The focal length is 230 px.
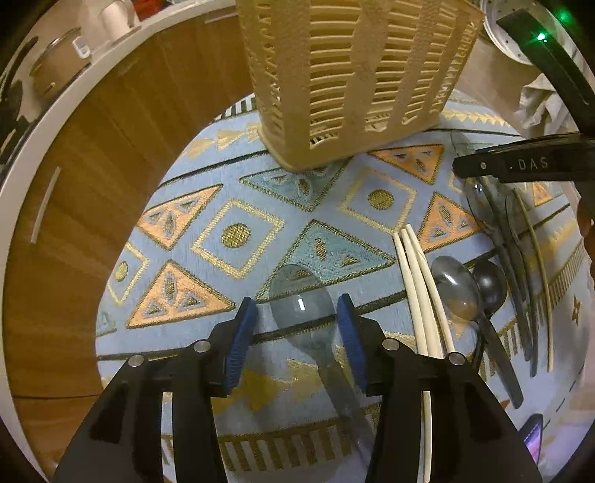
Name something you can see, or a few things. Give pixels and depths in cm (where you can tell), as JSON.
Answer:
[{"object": "white kettle", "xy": [108, 22]}, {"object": "white countertop", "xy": [22, 163]}, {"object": "lidded pot", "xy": [51, 70]}, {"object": "slatted cream cutlery basket", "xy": [353, 74], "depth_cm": 9.8}]

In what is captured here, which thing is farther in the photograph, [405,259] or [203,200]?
[203,200]

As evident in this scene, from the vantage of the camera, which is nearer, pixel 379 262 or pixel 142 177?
pixel 379 262

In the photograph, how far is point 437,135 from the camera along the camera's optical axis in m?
0.180

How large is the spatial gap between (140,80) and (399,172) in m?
0.779

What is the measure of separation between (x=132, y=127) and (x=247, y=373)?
26.71 inches

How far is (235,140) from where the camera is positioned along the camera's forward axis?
177 millimetres

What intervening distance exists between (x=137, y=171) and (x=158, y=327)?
56.9 centimetres

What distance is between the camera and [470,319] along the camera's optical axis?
119 mm

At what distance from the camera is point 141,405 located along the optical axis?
47mm

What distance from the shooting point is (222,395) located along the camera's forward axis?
6.5 cm

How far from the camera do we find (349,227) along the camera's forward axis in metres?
0.146

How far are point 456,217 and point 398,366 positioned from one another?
0.137 meters

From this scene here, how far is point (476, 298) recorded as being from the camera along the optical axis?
0.121 meters

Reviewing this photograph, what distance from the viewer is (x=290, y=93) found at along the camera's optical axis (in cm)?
10.1

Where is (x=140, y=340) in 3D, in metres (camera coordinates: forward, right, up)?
(0.122, -0.111, -0.066)

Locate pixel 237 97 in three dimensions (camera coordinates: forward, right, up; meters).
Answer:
(0.834, -0.269, 0.660)
